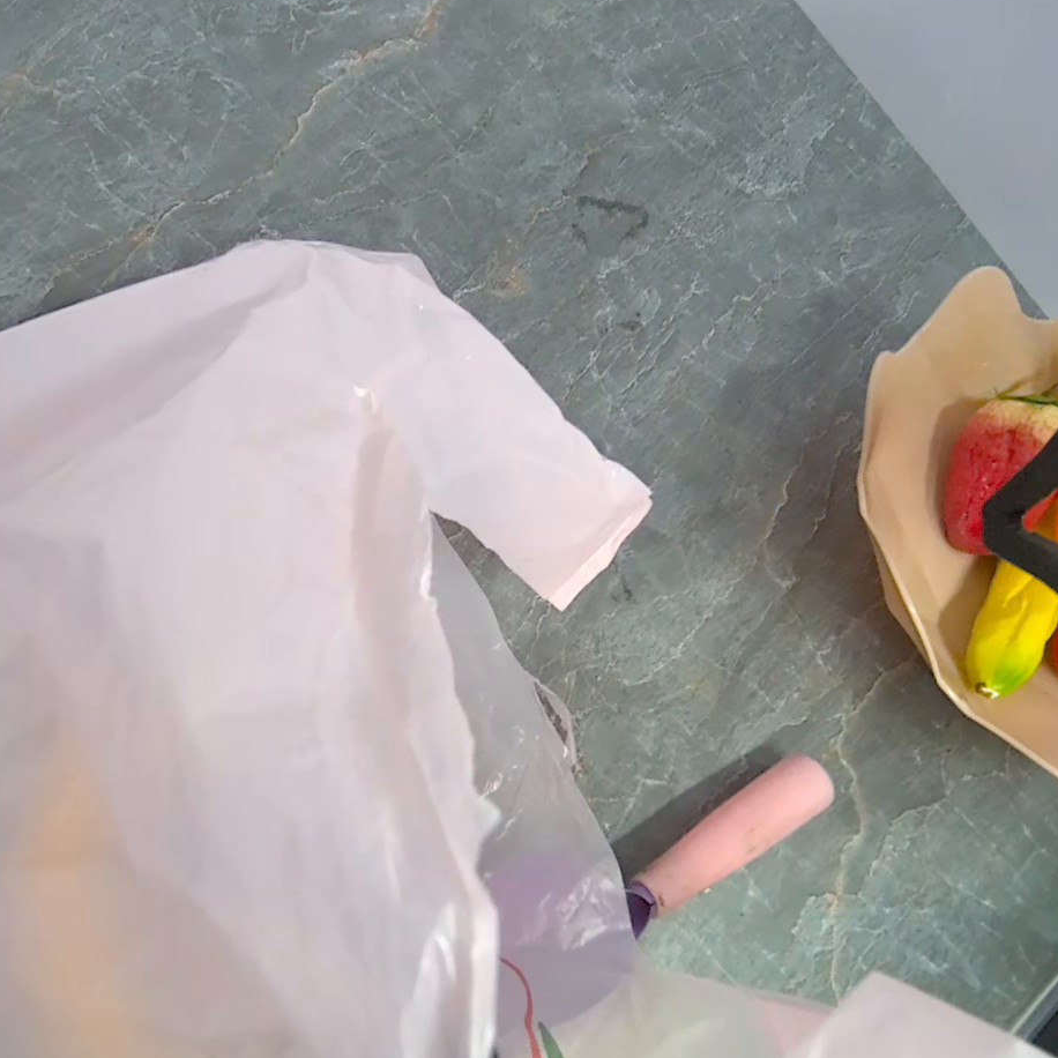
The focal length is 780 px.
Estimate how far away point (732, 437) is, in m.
0.402
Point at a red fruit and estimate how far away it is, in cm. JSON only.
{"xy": [1010, 429], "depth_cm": 36.1}
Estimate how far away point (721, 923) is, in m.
0.329
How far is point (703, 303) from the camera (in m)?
0.422
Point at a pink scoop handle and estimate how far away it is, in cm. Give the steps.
Location: (795, 789)
Edges: (652, 894), (823, 769)
Size in pixels = √((823 − 652)² + (894 − 769)²) = 212 px
Physical size ≈ 9.1 cm
Depth = focal length × physical size ÷ size in pixels = 780 × 9.1 ÷ 212 = 33.5 cm
